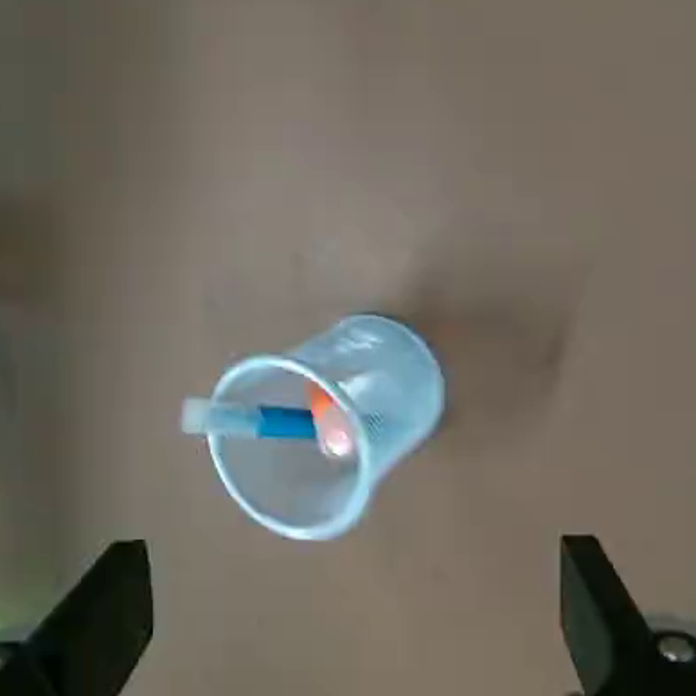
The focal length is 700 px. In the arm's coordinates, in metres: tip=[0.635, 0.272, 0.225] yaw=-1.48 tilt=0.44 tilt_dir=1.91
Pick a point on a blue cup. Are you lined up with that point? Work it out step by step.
Blue cup: at (374, 367)
Going straight down, the gripper lands at: (563, 320)
Error right in the image ≈ -0.079 m
Error up in the image ≈ -0.019 m
Image right, in the arm's axes = (cos(yaw), sin(yaw)) = (cos(-1.48), sin(-1.48)) = (0.091, -0.996)
Image up, in the arm's axes = (-sin(yaw), cos(yaw)) = (0.996, 0.091)
Move = error right * image right + error up * image up = -0.079 * (0.091, -0.996) + (-0.019) * (0.996, 0.091) = (-0.026, 0.077) m
New position = tip + move = (0.635, 0.272) + (-0.026, 0.077) = (0.609, 0.349) m
Length of the move = sqrt((-0.026)^2 + 0.077^2) = 0.081 m
Lined up (within 0.02 m)? 0.081 >= 0.02, so no
